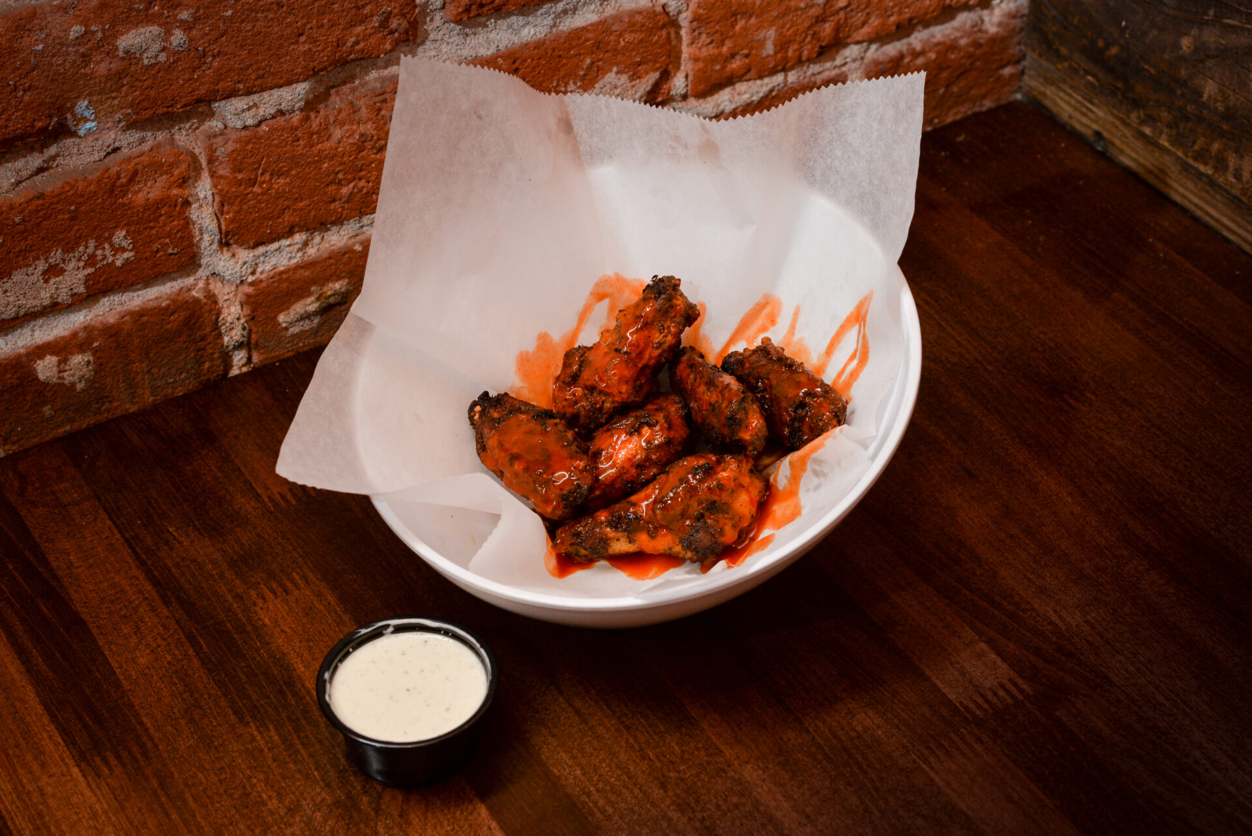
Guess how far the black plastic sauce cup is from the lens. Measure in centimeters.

63 cm

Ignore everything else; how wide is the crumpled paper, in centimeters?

28 cm

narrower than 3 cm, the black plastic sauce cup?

No

